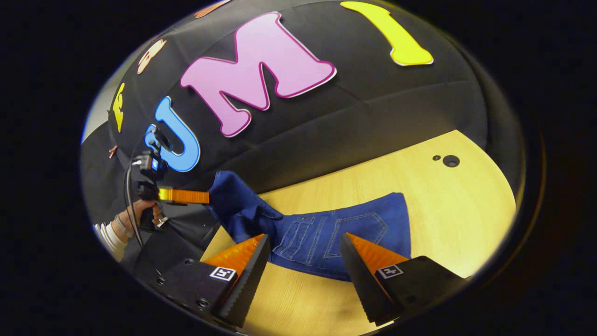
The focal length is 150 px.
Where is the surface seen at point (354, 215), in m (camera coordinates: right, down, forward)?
(0.132, 0.126, 0.318)

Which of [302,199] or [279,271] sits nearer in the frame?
[279,271]

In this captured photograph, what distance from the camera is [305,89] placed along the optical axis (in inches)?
12.13

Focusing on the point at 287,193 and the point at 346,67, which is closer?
the point at 346,67

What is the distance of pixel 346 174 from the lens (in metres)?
0.522

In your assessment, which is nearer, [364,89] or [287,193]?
[364,89]

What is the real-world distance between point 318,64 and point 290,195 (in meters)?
0.528

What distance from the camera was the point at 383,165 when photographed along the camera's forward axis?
1.466ft

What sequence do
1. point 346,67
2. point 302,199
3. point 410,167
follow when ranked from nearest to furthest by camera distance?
point 346,67, point 410,167, point 302,199

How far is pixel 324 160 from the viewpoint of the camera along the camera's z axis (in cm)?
49.7

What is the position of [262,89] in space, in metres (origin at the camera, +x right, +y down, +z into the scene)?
(-0.088, -0.220, 0.314)

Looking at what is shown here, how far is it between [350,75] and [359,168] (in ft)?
1.173

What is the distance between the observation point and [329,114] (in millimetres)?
356

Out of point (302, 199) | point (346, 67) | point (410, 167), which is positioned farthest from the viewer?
point (302, 199)

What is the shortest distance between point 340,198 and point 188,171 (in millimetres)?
654

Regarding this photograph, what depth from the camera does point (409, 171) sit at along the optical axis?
353 mm

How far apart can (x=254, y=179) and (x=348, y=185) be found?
0.365 metres

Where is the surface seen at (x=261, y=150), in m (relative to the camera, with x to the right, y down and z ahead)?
(-0.118, -0.065, 0.468)

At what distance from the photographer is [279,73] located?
28.3 centimetres

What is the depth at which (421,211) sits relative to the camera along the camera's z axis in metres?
0.240

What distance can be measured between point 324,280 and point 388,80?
0.542m

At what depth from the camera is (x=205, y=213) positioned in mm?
857

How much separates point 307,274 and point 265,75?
1.767ft
